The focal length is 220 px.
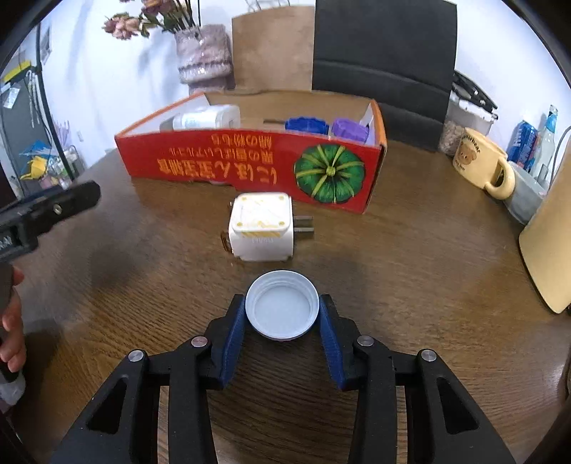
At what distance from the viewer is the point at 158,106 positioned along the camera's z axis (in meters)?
0.579

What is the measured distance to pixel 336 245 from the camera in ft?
0.554

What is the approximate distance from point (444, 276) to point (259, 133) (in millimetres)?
193

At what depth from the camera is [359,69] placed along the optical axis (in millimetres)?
273

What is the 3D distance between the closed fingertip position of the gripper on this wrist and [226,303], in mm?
39

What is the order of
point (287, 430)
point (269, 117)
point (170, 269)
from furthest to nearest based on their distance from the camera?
point (269, 117) > point (170, 269) > point (287, 430)

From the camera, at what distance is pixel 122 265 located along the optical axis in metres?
0.156

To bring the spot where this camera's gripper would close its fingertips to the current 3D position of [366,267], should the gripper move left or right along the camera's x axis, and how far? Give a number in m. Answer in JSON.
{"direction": "right", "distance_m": 0.061}

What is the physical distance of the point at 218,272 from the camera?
6.04 inches

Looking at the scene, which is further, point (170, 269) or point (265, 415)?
point (170, 269)

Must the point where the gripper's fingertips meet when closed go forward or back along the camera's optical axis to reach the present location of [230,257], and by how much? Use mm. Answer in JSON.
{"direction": "forward", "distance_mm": 33}

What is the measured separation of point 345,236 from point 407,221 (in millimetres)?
71

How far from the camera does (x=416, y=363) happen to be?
6.2 centimetres

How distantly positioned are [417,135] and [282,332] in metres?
0.399

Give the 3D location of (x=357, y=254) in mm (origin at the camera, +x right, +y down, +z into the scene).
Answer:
(58, 9, 163)

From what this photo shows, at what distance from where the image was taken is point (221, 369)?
0.209 feet

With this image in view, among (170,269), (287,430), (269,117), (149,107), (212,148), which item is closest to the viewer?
(287,430)

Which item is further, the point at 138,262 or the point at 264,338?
the point at 138,262

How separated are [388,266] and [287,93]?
12.79 inches

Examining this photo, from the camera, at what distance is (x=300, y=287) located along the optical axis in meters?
0.121

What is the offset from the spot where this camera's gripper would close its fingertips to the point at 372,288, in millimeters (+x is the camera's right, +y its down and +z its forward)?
(62, -4, 14)

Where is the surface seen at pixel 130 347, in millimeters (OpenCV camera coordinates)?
(-104, 72, 111)

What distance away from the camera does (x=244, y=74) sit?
391mm

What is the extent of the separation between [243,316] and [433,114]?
1.374 ft

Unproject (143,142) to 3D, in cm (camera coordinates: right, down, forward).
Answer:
(-16.2, -11.6, 20.0)

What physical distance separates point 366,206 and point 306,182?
57 millimetres

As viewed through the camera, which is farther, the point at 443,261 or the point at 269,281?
the point at 443,261
